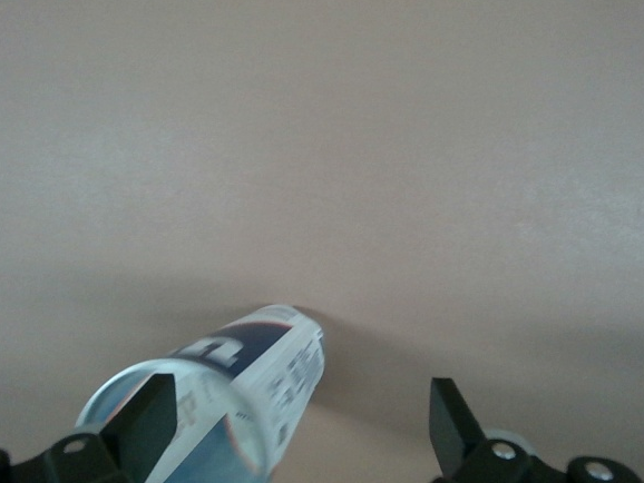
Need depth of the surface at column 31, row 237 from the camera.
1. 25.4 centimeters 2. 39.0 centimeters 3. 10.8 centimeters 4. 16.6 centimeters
2. 39.0 centimeters
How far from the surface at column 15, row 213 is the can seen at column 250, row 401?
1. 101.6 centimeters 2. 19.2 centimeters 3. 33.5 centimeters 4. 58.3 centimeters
3. 33.5 centimeters
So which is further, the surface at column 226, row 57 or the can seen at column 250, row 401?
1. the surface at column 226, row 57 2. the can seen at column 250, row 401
1. the surface at column 226, row 57
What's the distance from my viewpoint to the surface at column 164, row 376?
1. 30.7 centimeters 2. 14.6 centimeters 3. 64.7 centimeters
2. 14.6 centimeters
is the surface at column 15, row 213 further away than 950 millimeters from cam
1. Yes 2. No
2. No
